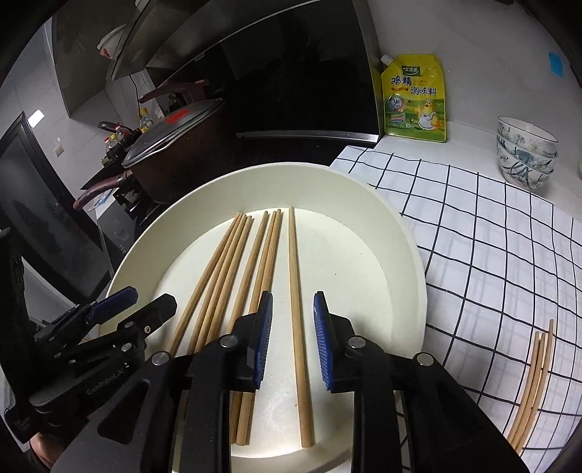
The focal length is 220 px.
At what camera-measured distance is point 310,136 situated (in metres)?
0.450

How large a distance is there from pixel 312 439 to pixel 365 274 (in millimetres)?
137

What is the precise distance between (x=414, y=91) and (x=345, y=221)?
0.325 m

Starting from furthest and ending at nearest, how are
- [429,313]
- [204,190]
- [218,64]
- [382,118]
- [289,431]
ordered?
[218,64], [382,118], [204,190], [429,313], [289,431]

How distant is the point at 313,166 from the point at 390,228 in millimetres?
99

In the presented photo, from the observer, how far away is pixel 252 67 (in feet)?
1.232

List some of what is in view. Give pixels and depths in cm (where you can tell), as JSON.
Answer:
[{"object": "plate", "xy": [407, 276], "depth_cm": 12.4}, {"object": "checked cloth", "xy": [491, 236]}, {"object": "yellow seasoning pouch", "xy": [414, 98], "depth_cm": 29.8}]

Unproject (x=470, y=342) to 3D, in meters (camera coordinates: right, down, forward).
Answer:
(0.152, 0.080, 0.133)

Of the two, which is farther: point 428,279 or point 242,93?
point 242,93

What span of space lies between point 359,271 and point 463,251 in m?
0.125

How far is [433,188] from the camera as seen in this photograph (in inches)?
9.60

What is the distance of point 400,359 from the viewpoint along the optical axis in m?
0.072

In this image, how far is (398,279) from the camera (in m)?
0.143

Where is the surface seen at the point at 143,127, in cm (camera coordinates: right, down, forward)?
(-74.9, -60.7, 81.5)

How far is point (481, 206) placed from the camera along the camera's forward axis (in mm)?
205

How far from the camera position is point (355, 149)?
33.2 centimetres

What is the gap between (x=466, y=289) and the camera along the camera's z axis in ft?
0.534

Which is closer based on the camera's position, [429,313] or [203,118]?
[429,313]
